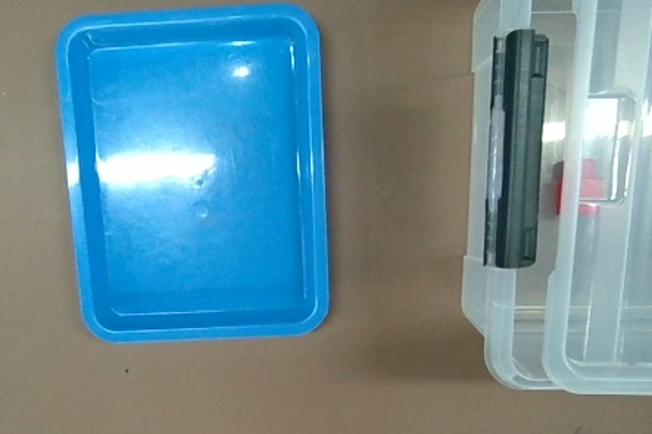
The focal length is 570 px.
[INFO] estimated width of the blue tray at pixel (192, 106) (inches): 10.3
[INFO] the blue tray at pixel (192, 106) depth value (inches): 23.6
